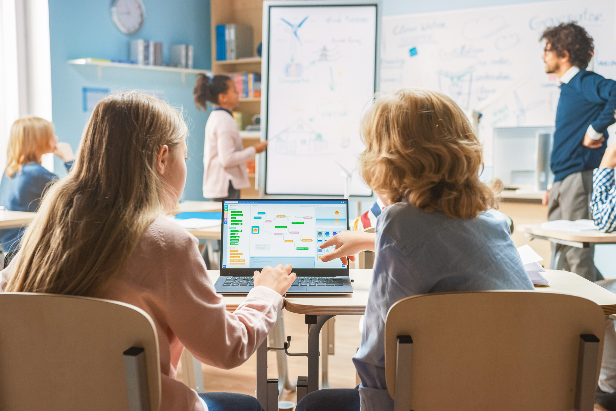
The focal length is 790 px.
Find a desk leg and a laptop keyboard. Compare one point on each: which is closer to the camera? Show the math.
Desk leg: at (280, 354), depth ≈ 303.3 cm
Laptop keyboard: at (295, 283), depth ≈ 234.9 cm
Comparison: 234.9 < 303.3
Closer to the camera: laptop keyboard
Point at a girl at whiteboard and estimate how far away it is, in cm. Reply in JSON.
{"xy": [223, 139], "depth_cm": 426.6}
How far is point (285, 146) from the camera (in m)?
3.643
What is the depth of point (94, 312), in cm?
182.0
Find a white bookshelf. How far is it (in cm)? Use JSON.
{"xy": [136, 67], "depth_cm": 503.5}
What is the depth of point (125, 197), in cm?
188.8
